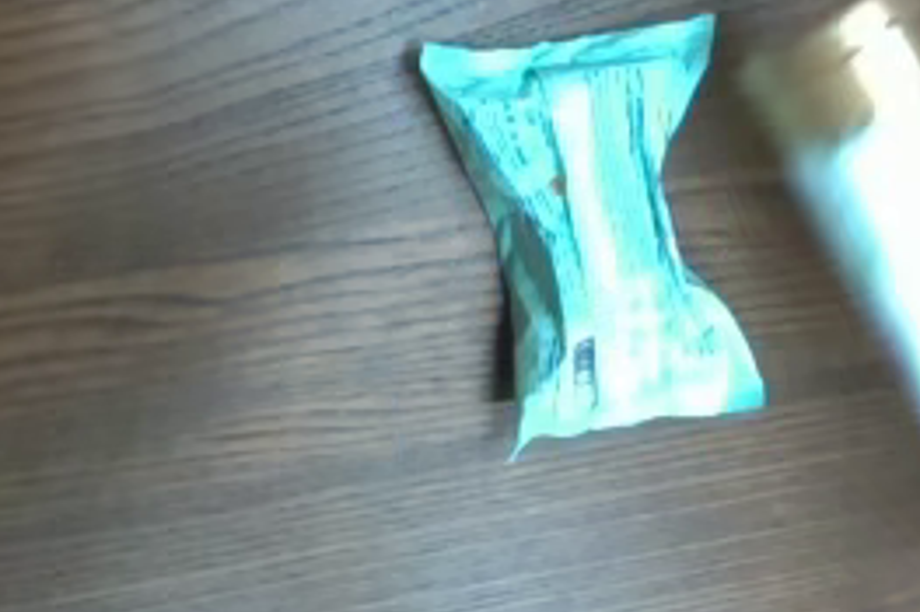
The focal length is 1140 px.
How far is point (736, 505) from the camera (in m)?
0.384
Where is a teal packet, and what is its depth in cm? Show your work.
Position in the image: (557, 110)
Edges: (566, 44), (621, 425)
Size in the image = √((621 − 566)² + (425 − 44)²) = 385 px
Actual size ≈ 11.7 cm
Distance = focal length × actual size ÷ size in the image = 1140 × 11.7 ÷ 385 = 34.6 cm
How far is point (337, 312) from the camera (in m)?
0.353
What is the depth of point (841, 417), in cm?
38.5
